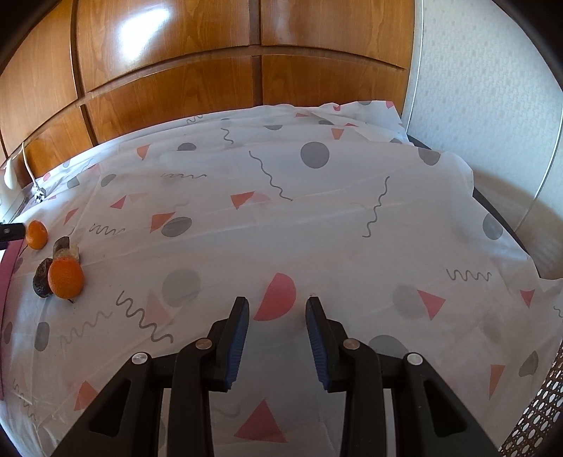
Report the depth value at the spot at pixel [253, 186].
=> Approximately 0.227 m.
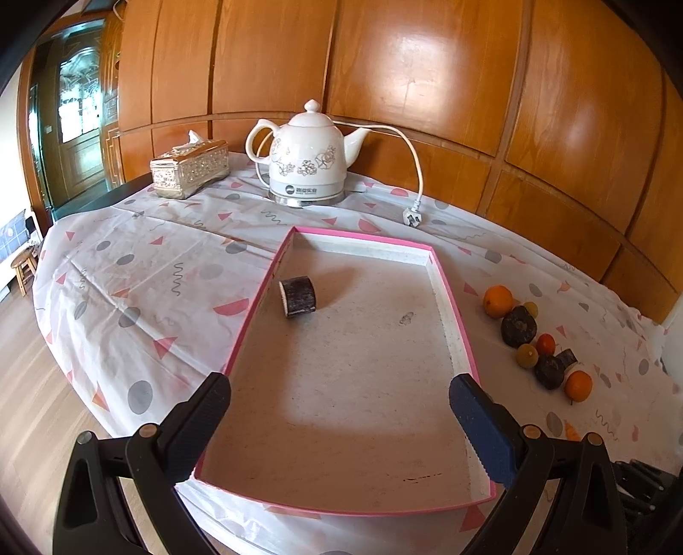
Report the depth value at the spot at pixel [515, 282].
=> Approximately 0.363 m.
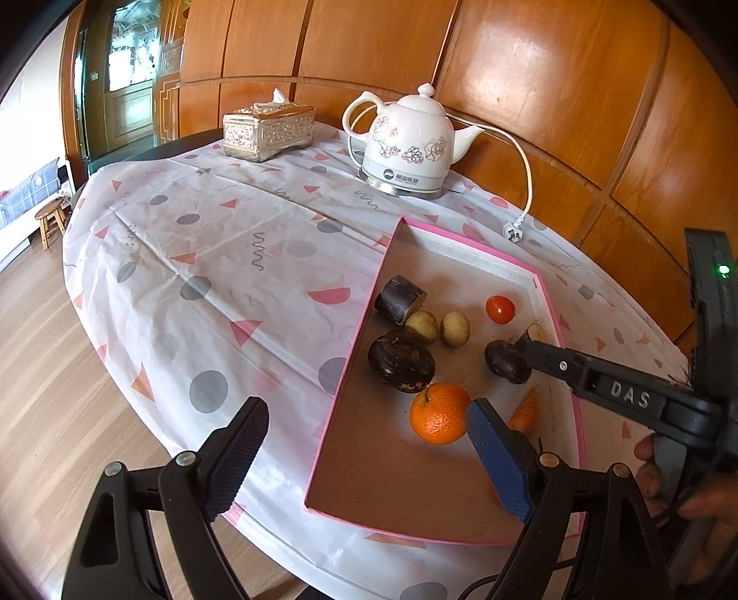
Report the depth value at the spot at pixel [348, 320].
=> Approximately 0.232 m.
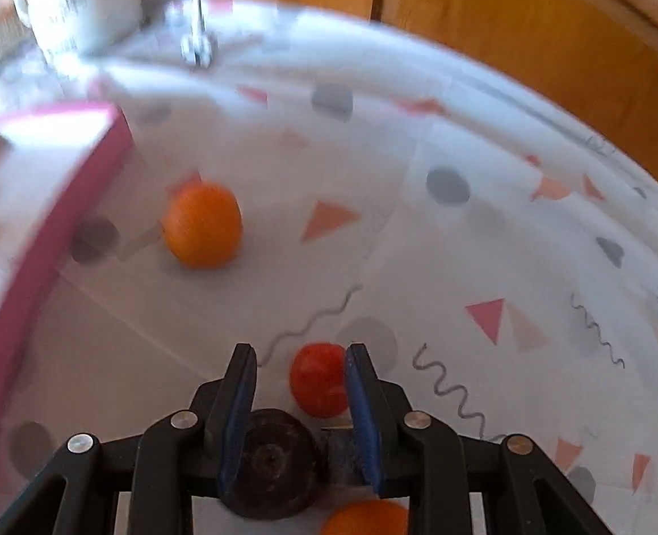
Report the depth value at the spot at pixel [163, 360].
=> Approximately 0.142 m.
